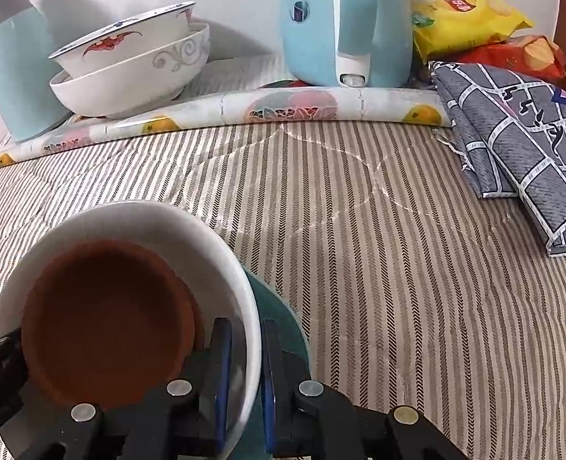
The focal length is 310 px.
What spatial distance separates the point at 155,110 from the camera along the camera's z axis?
0.880 feet

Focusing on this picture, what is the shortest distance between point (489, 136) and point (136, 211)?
0.792ft

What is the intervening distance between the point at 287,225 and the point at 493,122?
18.1 cm

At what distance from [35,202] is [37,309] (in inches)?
8.73

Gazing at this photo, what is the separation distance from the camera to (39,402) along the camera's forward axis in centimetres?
8.4

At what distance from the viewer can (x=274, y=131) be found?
0.883ft

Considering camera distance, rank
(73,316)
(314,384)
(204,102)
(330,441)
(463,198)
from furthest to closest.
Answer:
(204,102), (463,198), (73,316), (314,384), (330,441)

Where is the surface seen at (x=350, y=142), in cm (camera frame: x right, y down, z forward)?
(5.9, -7.4, 25.3)

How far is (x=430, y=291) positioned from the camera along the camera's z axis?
0.558 ft

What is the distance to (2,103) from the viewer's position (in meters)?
0.261

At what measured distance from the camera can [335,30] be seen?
0.754 ft

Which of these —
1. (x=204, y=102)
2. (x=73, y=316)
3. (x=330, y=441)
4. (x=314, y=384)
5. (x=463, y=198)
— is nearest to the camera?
(x=330, y=441)

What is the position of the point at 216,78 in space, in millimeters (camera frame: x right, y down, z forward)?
(-78, -191, 347)

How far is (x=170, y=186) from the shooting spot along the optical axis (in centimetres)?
23.3

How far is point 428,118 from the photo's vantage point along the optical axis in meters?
0.252

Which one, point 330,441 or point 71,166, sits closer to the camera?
point 330,441

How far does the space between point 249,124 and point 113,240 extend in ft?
0.644

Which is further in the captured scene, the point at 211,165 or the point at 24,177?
the point at 24,177

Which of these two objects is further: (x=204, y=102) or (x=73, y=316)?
(x=204, y=102)

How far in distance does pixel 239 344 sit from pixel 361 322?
0.085 metres

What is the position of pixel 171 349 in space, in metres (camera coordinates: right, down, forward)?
(-0.041, 0.044, 0.103)

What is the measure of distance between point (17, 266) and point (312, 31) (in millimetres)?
295

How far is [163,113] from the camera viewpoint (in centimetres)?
26.3
